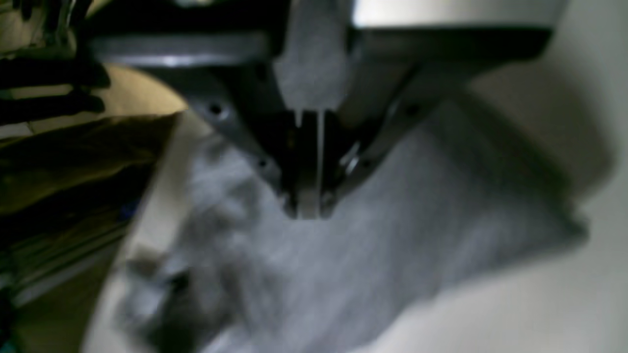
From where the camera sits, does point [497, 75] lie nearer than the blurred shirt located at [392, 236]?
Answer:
yep
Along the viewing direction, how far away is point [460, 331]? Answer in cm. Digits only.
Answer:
16.5
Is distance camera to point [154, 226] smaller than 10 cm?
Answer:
nope
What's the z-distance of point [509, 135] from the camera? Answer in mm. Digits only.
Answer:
125
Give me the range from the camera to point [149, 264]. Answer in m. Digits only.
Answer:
0.335
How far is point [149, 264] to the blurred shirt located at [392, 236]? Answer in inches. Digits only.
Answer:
12.6
